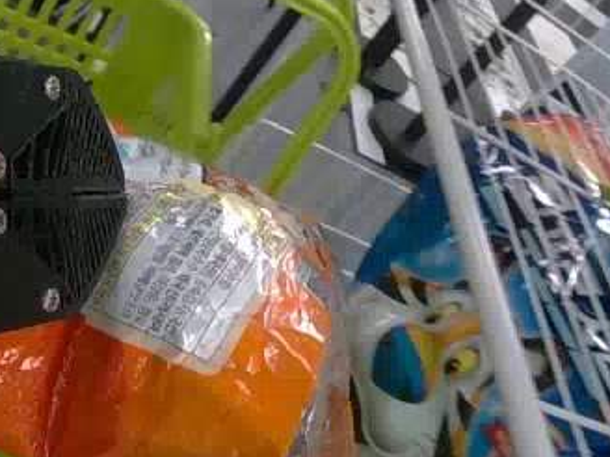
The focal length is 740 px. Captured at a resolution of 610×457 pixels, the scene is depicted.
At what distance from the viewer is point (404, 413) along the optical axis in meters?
0.448

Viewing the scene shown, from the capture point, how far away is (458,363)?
43.9cm

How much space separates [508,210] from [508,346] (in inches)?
9.26

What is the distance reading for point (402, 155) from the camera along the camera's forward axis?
233.9 centimetres

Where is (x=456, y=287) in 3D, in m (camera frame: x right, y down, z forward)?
(0.098, 0.038, 0.470)

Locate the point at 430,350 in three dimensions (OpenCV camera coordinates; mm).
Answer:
(78, 76, 455)

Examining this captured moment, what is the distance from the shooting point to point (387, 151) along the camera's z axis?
232.3cm

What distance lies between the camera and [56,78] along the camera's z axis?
0.496ft

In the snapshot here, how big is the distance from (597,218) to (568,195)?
2.4cm

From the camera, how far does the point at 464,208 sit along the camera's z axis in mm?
289

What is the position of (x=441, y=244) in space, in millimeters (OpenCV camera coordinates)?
(91, 10, 484)

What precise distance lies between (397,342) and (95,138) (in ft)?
1.102

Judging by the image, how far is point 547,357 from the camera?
0.409 m

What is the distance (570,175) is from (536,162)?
2.4 cm

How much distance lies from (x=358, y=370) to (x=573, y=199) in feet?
0.589

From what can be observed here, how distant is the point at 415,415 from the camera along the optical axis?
1.454 feet

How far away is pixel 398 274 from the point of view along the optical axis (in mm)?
502

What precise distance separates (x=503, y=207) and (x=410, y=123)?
81.43 inches
